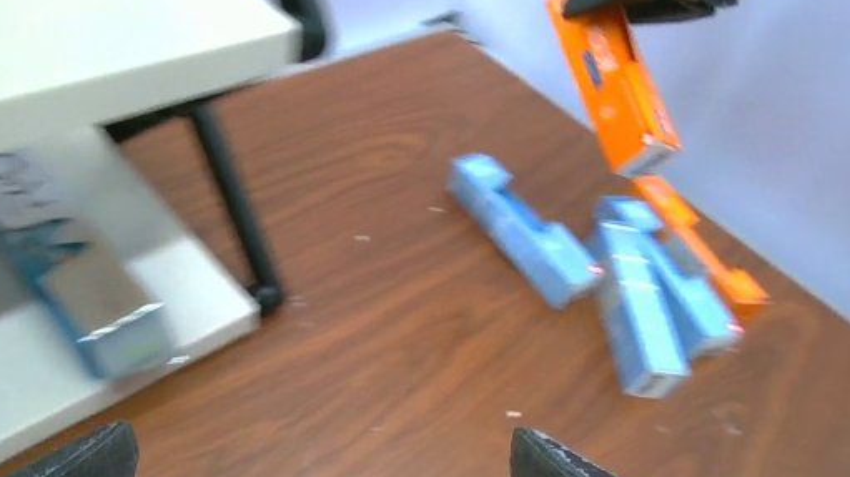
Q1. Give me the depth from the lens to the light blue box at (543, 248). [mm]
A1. The light blue box at (543, 248) sits about 540 mm away.

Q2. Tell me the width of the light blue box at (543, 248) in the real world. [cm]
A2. The light blue box at (543, 248): about 4.3 cm.

